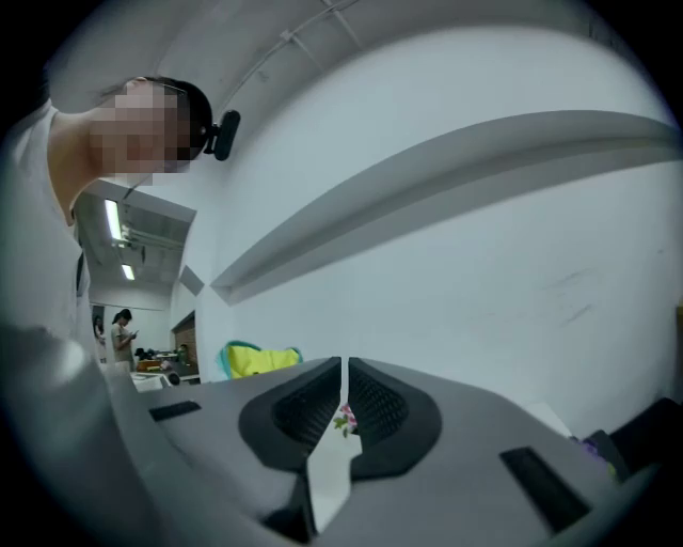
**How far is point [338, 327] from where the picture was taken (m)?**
0.544 meters

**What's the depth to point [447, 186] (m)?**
0.416 meters

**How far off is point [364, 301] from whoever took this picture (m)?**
0.508 meters

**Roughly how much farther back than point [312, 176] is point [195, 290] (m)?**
0.554 meters

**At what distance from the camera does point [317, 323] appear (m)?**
0.596 meters

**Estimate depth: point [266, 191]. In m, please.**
0.675 meters

